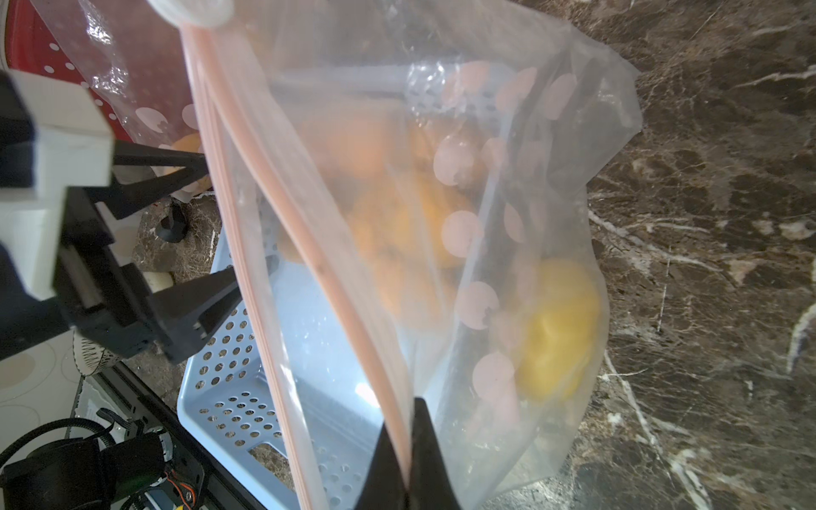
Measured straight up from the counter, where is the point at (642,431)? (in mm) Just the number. 0
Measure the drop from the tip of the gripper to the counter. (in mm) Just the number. 172
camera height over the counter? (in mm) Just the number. 264
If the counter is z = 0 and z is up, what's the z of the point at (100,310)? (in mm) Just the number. 193
